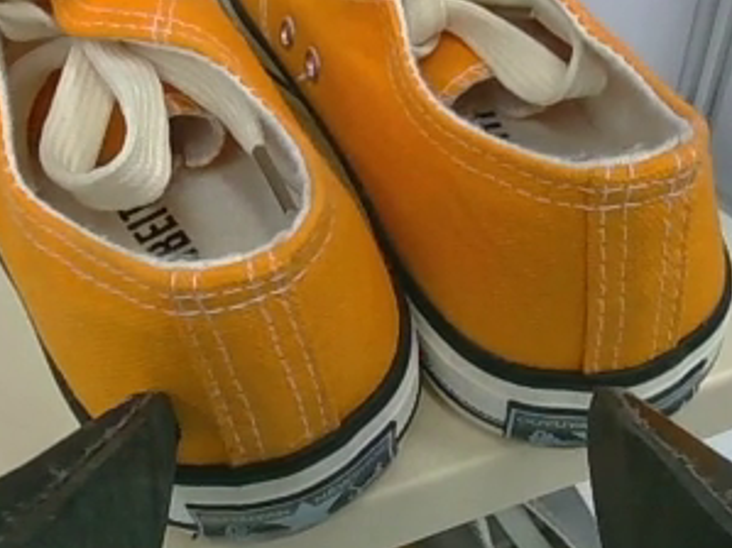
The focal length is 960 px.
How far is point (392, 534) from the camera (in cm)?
19.6
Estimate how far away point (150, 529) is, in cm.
13.6
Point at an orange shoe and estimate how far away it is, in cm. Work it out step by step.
Pixel: (101, 194)
Edge pixels: (4, 266), (285, 107)
Size in pixels = √((285 − 4)² + (266 − 107)²) = 323 px
Actual size ≈ 5.4 cm
Depth = focal length × actual size / size in pixels = 960 × 5.4 / 323 = 16.0 cm
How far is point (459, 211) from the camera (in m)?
0.160
